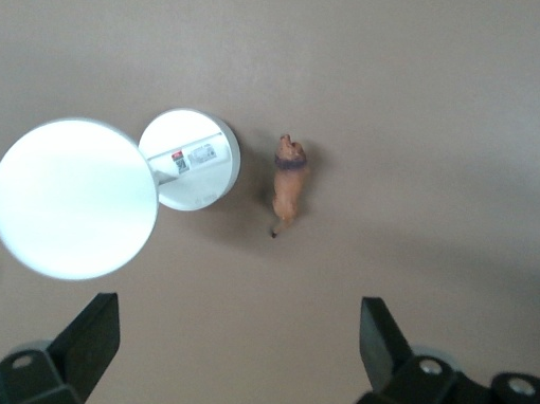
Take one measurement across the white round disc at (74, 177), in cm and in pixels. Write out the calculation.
Actual size ~ 11.6 cm
Edge pixels: (74, 118), (74, 278)
Apparent size = 278 - 118 = 160 px
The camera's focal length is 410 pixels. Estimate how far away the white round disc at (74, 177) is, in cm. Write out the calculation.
Depth = focal length * actual size / apparent size = 410 * 11.6 / 160 = 29.7 cm
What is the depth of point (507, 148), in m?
0.440
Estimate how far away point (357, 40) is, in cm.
45.4
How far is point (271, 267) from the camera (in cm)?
51.1
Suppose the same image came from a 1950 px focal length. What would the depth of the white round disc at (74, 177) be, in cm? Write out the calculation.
Depth = focal length * actual size / apparent size = 1950 * 11.6 / 160 = 141.4 cm
